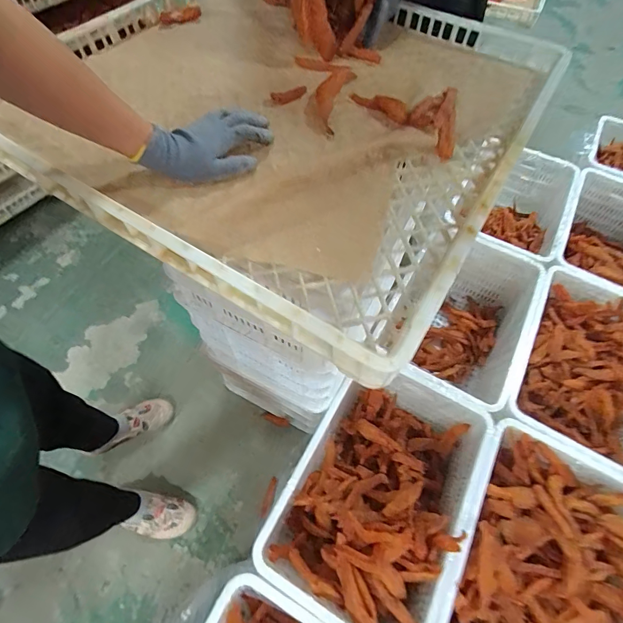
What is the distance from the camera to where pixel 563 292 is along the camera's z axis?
1.102m

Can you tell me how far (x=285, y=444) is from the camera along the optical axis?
1.101 m

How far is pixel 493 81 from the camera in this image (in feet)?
2.029

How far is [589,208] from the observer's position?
1376mm

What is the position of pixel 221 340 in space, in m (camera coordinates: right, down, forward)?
(-0.203, 0.064, 0.841)

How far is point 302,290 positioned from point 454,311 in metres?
1.023

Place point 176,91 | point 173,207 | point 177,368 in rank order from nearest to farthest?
point 173,207, point 176,91, point 177,368

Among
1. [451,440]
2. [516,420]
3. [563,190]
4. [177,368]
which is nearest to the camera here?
[516,420]

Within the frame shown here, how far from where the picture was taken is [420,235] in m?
0.455

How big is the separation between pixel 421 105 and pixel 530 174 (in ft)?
3.572

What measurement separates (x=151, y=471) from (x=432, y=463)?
2.550ft

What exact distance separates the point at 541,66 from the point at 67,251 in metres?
1.581

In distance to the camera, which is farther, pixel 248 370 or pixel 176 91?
pixel 248 370

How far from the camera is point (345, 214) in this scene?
1.551 feet

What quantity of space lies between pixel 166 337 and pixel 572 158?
63.90 inches

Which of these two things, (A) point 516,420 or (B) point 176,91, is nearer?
(B) point 176,91

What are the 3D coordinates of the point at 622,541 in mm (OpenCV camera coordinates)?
(646, 478, 766)

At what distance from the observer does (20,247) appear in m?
1.455

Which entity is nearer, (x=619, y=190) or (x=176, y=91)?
(x=176, y=91)

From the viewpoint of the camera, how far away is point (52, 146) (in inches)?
20.08

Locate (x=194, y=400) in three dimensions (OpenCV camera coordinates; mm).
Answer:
(-364, 277, 1171)

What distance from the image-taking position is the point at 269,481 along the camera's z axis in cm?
105.3

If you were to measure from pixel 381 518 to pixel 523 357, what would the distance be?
1.944 ft
